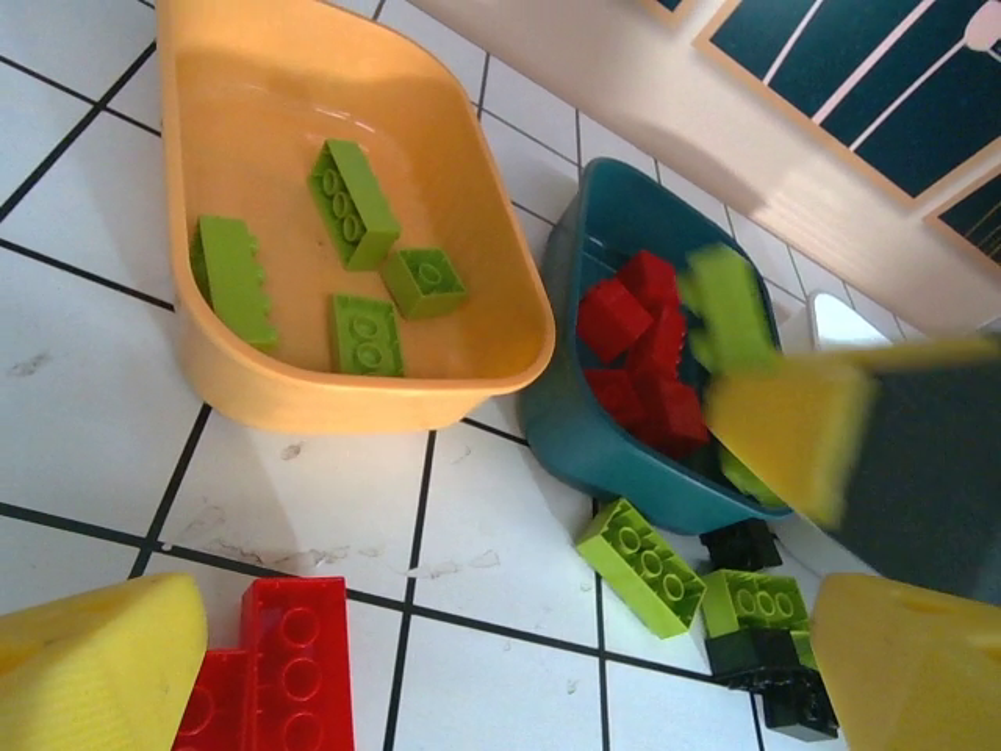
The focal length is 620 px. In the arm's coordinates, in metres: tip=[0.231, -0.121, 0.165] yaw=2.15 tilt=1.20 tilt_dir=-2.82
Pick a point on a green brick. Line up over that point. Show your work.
Green brick: pixel (648, 574)
Going straight down, the gripper lands at: (263, 725)
Offset right in the picture: about 0.168 m
Offset up in the picture: about 0.079 m
Picture right, in the arm's axes = (cos(yaw), sin(yaw)) = (cos(2.15), sin(2.15)) = (-0.547, 0.837)
Picture up, in the arm's axes = (-sin(yaw), cos(yaw)) = (-0.837, -0.547)
Move = offset right * picture right + offset up * picture up = 0.168 * (-0.547, 0.837) + 0.079 * (-0.837, -0.547) = (-0.158, 0.097) m
Target = tip + move = (0.231, -0.121) + (-0.158, 0.097) = (0.073, -0.024) m
Length of the move = sqrt((-0.158)^2 + 0.097^2) = 0.185 m
Lined up already (within 0.02 m)? 0.185 >= 0.02, so no
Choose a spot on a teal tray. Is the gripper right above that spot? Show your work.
Teal tray: pixel (620, 215)
Going straight down, the gripper lands at: (263, 725)
Offset right in the picture: about 0.175 m
Offset up in the picture: about 0.342 m
Picture right, in the arm's axes = (cos(yaw), sin(yaw)) = (cos(2.15), sin(2.15)) = (-0.547, 0.837)
Picture up, in the arm's axes = (-sin(yaw), cos(yaw)) = (-0.837, -0.547)
Move = offset right * picture right + offset up * picture up = 0.175 * (-0.547, 0.837) + 0.342 * (-0.837, -0.547) = (-0.382, -0.041) m
Target = tip + move = (0.231, -0.121) + (-0.382, -0.041) = (-0.151, -0.162) m
Length of the move = sqrt((-0.382)^2 + (-0.041)^2) = 0.384 m
Lined up (within 0.02 m)? 0.384 >= 0.02, so no
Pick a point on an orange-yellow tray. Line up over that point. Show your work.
Orange-yellow tray: pixel (269, 79)
Going straight down, the gripper lands at: (263, 725)
Offset right in the picture: about -0.071 m
Offset up in the picture: about 0.320 m
Picture right, in the arm's axes = (cos(yaw), sin(yaw)) = (cos(2.15), sin(2.15)) = (-0.547, 0.837)
Picture up, in the arm's axes = (-sin(yaw), cos(yaw)) = (-0.837, -0.547)
Move = offset right * picture right + offset up * picture up = -0.071 * (-0.547, 0.837) + 0.320 * (-0.837, -0.547) = (-0.229, -0.234) m
Target = tip + move = (0.231, -0.121) + (-0.229, -0.234) = (0.002, -0.355) m
Length of the move = sqrt((-0.229)^2 + (-0.234)^2) = 0.327 m
Lined up already (within 0.02 m)? 0.327 >= 0.02, so no
